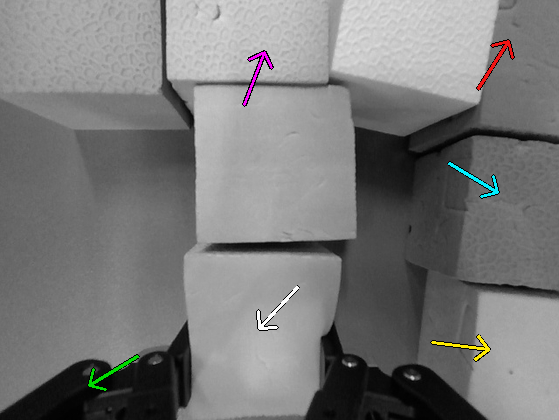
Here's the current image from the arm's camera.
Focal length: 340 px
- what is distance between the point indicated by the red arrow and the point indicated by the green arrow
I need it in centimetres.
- 19.1 cm
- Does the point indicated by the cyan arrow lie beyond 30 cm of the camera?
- Nope
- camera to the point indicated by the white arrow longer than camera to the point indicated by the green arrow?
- Yep
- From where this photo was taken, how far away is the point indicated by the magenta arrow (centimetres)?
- 12.1 cm
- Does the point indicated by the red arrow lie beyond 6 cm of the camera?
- Yep
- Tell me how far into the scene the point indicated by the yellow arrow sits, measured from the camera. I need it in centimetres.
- 13.6 cm
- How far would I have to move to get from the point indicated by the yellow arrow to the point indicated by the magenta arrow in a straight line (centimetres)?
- 14.6 cm
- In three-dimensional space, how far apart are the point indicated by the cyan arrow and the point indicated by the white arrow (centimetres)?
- 10.8 cm
